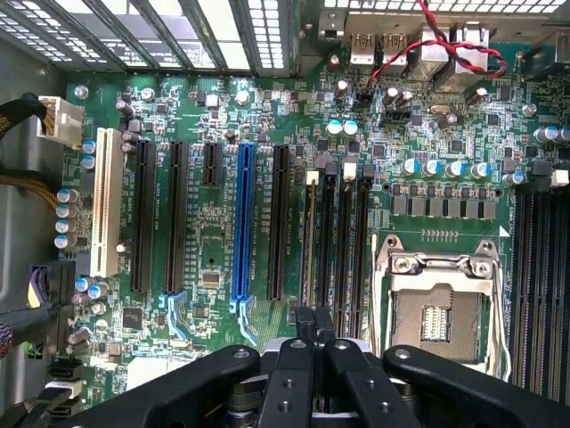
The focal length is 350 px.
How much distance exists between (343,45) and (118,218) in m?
0.168

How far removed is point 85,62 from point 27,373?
0.185 m

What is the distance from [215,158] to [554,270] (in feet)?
0.678

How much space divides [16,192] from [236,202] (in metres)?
0.120

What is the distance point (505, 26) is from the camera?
0.179 metres

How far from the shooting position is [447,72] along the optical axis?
0.188 m

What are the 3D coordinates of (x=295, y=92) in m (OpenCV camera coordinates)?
(0.007, -0.076, 0.211)

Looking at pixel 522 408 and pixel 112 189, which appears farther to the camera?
pixel 112 189

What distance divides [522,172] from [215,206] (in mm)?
183

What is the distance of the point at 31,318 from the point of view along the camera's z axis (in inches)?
5.99

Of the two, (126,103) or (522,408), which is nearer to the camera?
(522,408)

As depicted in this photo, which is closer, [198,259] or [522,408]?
[522,408]

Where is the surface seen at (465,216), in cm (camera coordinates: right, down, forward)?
(10.5, -0.1, 20.2)

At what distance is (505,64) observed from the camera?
0.651 ft

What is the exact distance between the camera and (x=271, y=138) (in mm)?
211

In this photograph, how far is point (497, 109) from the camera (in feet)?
0.678

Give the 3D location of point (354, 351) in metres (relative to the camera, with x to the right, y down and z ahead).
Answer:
(0.022, 0.042, 0.109)

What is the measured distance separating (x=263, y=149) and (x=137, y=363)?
0.490 feet

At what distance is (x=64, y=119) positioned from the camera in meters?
0.192

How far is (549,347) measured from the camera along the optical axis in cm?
20.3

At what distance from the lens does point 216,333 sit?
21.1 cm
